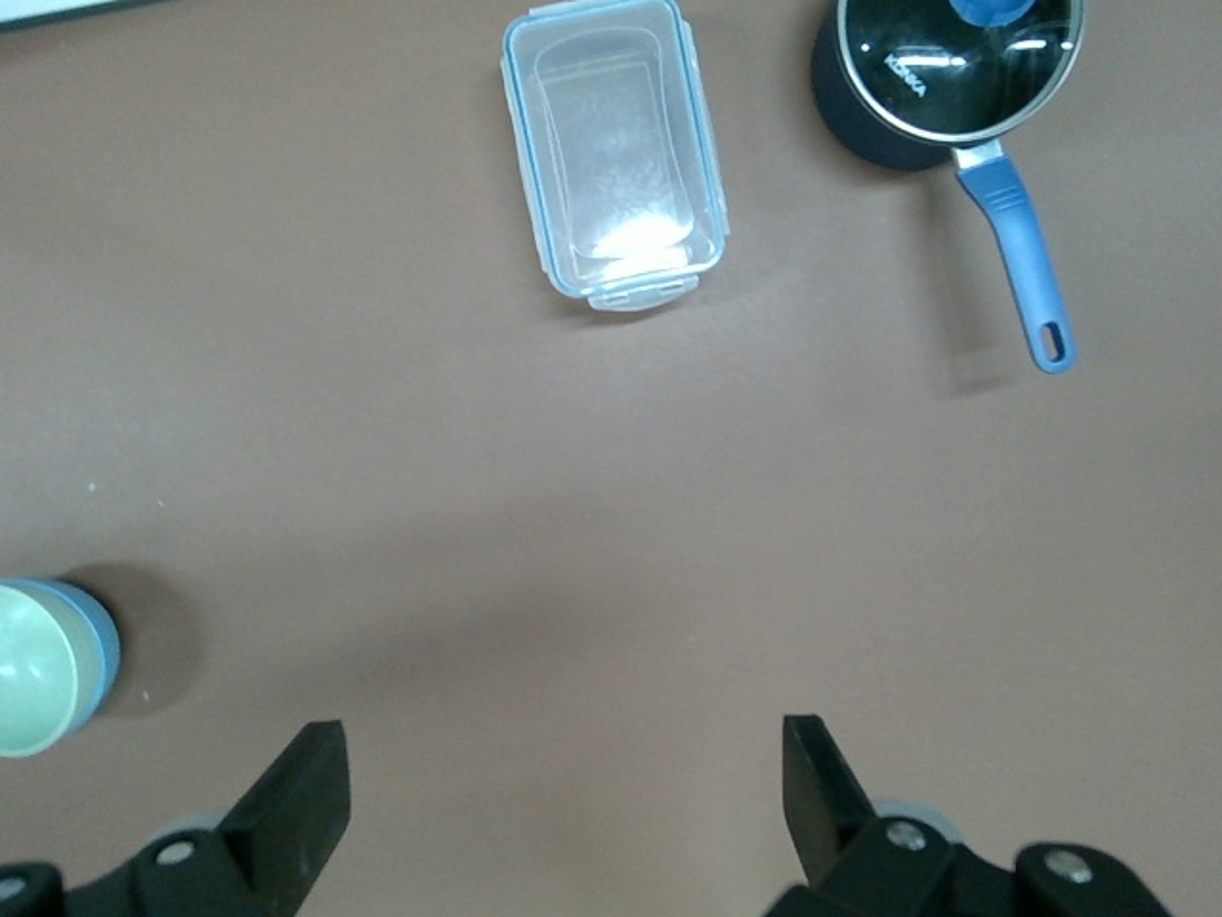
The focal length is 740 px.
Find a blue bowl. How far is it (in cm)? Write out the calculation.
Pixel: (102, 656)
Edges: (60, 581), (60, 740)
Apparent size = 740 - 581 = 159 px
Physical size ~ 12.4 cm
Depth = focal length * physical size / apparent size = 740 * 12.4 / 159 = 57.7 cm
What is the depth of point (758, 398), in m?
0.624
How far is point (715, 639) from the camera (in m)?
0.644
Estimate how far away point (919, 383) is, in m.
0.623
